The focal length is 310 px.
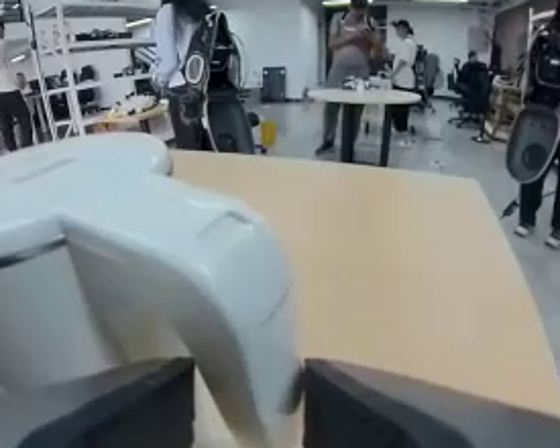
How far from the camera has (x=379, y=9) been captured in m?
5.12

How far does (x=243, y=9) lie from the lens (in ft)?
16.39

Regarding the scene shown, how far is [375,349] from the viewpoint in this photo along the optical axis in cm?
34.5

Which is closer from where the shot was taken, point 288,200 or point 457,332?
point 457,332

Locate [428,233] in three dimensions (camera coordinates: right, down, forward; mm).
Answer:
(279, 19, 555)

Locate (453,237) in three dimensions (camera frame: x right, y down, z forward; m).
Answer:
(0.321, 0.027, 0.539)

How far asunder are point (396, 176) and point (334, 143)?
2941 mm

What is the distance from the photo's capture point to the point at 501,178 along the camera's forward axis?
2.75m

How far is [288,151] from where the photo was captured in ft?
11.34

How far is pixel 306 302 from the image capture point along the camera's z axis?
0.42 meters

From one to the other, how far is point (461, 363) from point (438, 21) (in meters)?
6.82

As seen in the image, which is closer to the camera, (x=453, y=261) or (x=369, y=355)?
(x=369, y=355)

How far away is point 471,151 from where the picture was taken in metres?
3.46

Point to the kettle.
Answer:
[33,259]

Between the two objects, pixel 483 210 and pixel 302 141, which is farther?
pixel 302 141

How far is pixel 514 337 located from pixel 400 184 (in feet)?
1.57

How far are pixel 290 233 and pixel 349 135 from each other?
2473 millimetres

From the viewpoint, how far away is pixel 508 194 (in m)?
2.44
